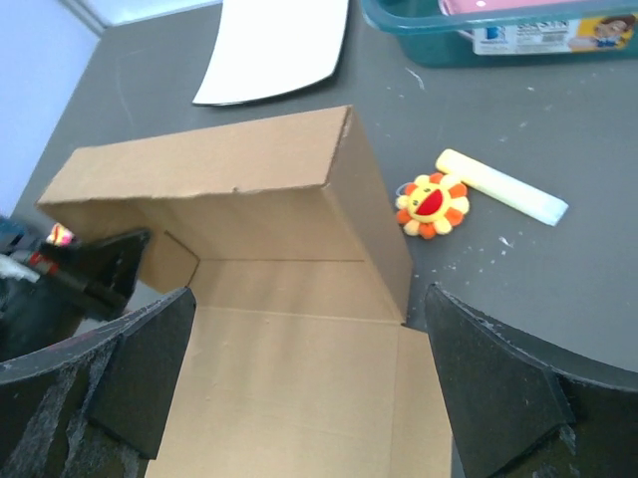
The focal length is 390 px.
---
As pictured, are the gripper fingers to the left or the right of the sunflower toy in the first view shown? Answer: Left
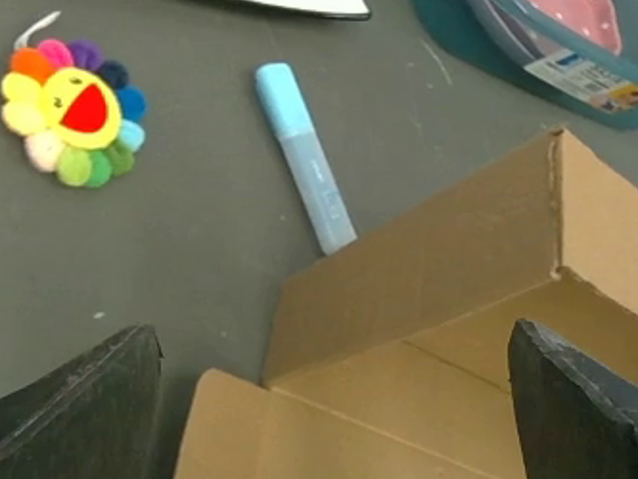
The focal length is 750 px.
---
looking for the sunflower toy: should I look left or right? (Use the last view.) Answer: Left
